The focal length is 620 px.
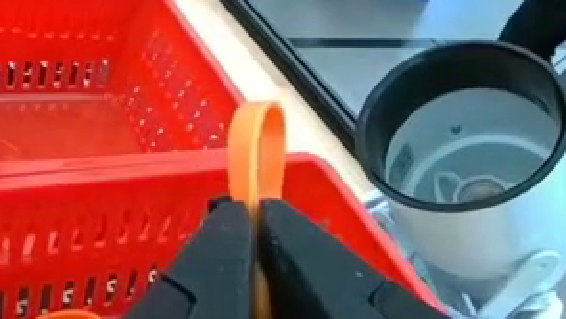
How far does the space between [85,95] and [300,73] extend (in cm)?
38.0

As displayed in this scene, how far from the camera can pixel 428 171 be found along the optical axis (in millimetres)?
451

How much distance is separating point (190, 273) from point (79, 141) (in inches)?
8.13

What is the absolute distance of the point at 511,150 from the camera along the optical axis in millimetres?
428

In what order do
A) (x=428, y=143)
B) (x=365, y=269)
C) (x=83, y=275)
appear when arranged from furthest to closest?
(x=428, y=143) → (x=83, y=275) → (x=365, y=269)

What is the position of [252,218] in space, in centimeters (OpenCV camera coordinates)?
(-0.5, 0.9, 9.9)

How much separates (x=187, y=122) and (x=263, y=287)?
0.17 metres

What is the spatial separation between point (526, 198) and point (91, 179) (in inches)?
9.22

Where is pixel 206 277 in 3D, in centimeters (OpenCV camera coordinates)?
(-0.9, 1.4, 7.5)

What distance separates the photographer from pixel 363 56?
2.83 meters

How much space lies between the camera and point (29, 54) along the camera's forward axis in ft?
0.86

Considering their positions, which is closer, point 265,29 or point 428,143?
point 428,143

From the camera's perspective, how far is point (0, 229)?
0.528 feet

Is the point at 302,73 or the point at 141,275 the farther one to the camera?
the point at 302,73

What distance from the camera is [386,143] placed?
0.41 metres

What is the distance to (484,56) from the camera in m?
0.38

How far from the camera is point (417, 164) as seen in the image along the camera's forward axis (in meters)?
0.45

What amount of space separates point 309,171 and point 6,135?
0.13 m

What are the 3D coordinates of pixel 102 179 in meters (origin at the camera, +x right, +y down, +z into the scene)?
(-0.051, 0.006, 0.169)

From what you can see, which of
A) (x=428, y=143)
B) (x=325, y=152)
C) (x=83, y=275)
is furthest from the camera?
(x=325, y=152)

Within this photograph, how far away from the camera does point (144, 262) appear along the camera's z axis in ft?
0.65

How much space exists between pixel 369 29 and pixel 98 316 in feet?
9.87
